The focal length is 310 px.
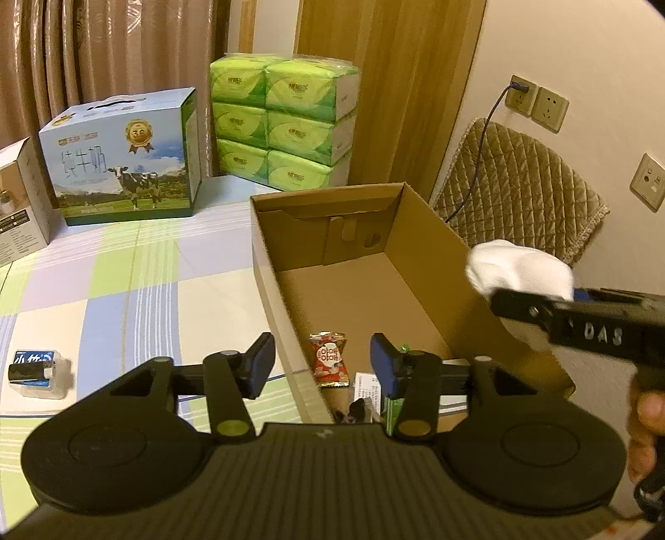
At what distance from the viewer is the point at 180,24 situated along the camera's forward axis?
2.868 feet

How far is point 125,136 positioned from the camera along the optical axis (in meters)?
0.368

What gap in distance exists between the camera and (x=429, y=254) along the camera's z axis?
0.384 m

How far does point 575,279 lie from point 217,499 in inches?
31.20

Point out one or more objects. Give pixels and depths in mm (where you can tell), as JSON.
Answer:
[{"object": "small blue-labelled bottle", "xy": [35, 372]}, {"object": "cloth", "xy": [520, 268], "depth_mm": 183}, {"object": "white box", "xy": [16, 208]}, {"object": "open cardboard box", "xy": [420, 233], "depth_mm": 394}, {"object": "red snack packet", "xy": [328, 360], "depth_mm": 322}, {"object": "milk carton box", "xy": [124, 162], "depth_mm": 396}]

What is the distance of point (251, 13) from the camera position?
25.16 inches

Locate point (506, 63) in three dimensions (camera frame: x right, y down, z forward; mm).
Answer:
(456, -505, 559)

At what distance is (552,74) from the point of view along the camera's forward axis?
0.459 meters

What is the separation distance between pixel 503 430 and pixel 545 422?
1.2cm

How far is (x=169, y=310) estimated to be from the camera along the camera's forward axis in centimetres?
36.0

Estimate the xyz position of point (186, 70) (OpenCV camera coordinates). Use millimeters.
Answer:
(-582, -817, 1027)

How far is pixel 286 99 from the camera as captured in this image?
1.465 ft

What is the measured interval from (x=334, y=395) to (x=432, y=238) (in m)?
0.221

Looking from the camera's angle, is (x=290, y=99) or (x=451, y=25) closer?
(x=290, y=99)

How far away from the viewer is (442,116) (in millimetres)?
741

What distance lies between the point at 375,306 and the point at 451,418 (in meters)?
0.181

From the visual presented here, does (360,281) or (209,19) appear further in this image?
(209,19)

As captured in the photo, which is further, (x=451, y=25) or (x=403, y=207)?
(x=451, y=25)
